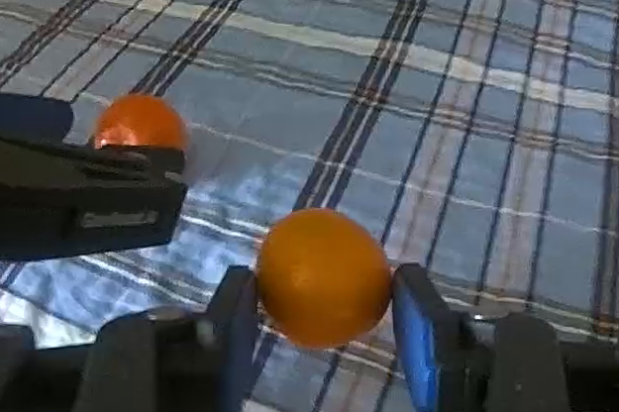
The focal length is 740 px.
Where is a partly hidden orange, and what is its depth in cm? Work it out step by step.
Pixel: (140, 117)
Endpoints: (99, 119), (183, 122)
Size in pixels = √((183 - 99)² + (122 - 119)²) = 84 px
Real size ≈ 3.5 cm
Distance = focal length · real size / size in pixels = 740 · 3.5 / 84 = 30.8 cm
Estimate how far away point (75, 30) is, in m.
0.407
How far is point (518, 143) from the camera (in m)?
0.330
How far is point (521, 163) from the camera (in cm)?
32.0
